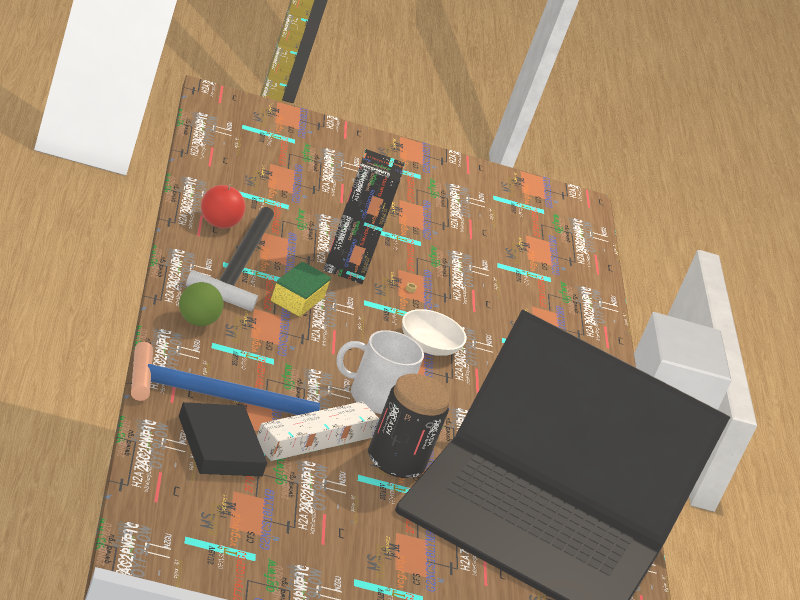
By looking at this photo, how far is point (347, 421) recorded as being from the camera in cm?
323.4

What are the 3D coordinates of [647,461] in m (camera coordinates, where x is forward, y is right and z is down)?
(3.287, 0.363, 0.237)

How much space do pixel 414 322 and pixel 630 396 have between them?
0.423 meters

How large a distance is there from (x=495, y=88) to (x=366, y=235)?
2.661 metres

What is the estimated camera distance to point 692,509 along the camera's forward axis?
4.768m

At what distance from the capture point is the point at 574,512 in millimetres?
3268

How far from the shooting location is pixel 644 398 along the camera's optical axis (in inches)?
129.88

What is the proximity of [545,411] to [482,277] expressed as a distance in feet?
1.650

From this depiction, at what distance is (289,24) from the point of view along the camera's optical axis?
5418mm

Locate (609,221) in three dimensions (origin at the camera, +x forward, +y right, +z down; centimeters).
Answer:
(408.6, 38.2, -14.3)

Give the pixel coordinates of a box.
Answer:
(364, 216)

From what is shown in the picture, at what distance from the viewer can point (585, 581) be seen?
3.138 meters

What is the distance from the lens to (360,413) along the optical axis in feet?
10.699

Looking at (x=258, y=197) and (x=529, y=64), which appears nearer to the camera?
(x=258, y=197)

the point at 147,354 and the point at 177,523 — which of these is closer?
the point at 177,523

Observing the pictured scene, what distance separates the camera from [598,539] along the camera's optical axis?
3.229 m

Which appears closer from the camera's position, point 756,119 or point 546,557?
point 546,557

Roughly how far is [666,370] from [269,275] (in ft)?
3.946
